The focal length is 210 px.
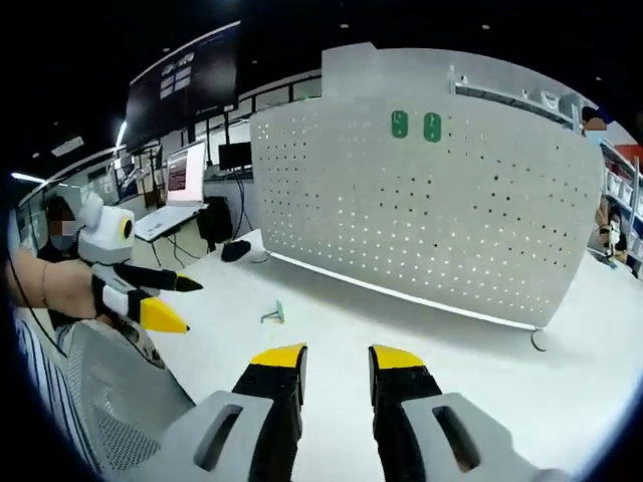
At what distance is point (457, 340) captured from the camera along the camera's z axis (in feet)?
0.94

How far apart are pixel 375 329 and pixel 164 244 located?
3.33m

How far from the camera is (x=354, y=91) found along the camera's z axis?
89.64 inches

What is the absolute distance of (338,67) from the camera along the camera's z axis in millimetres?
2162

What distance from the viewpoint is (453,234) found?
0.30 m

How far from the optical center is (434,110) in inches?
9.25

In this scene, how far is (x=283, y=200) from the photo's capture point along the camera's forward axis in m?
0.45

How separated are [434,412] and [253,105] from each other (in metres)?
5.07

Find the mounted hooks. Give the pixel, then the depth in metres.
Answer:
(432,128), 0.249 metres

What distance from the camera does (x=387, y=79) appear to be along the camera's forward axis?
2.05 m

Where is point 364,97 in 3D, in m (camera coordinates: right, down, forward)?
(0.047, -0.238, 0.276)

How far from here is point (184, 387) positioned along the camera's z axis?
20.1 centimetres

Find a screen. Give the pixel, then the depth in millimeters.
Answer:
[186,176], 634 millimeters

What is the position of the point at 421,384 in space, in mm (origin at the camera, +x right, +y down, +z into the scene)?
(33, 52, 63)

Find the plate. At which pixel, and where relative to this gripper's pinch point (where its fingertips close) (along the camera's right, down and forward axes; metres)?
(432, 211), offset (0.142, -0.110, 0.176)

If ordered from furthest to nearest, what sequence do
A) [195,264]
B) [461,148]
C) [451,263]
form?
1. [195,264]
2. [451,263]
3. [461,148]

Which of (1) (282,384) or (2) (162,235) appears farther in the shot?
(2) (162,235)

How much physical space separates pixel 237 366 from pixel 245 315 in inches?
4.41

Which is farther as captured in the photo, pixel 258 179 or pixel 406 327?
pixel 258 179

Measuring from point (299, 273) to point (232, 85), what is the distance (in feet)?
1.87
